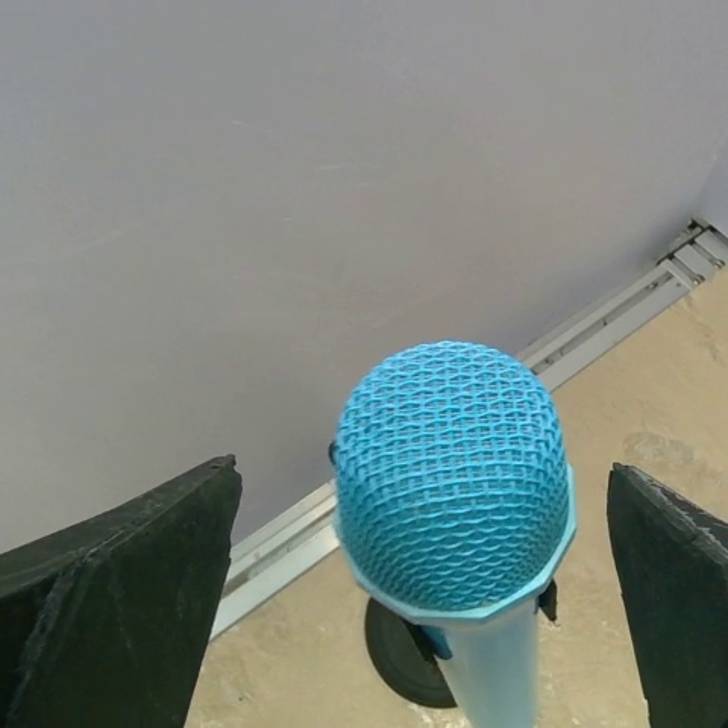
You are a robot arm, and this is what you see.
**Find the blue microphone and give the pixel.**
(452,478)

